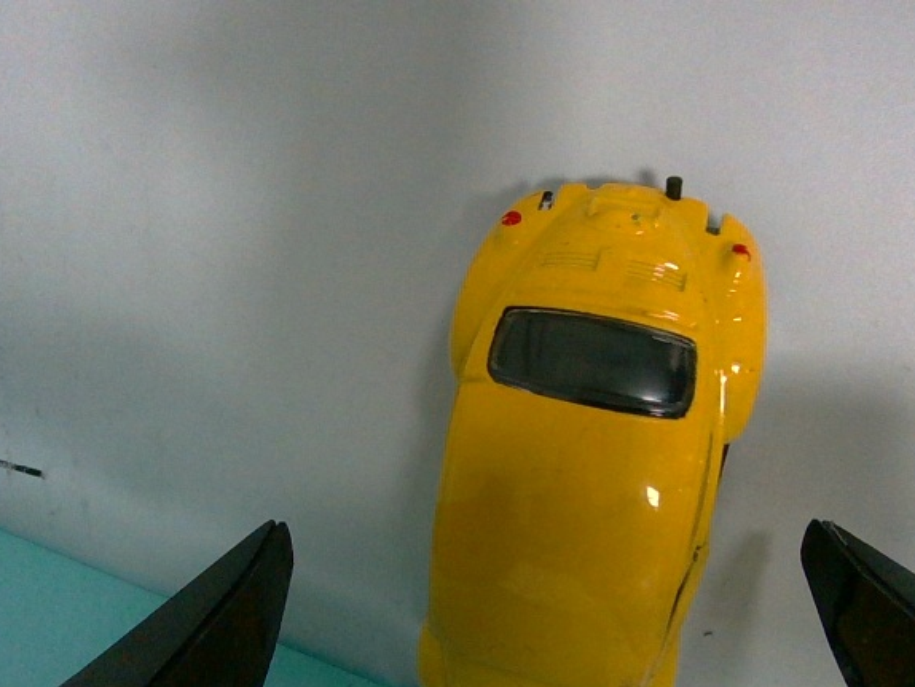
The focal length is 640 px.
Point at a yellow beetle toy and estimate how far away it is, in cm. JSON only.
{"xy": [600, 477], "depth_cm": 7.9}
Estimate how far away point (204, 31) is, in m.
0.119
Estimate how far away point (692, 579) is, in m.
0.089
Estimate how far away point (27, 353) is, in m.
0.155
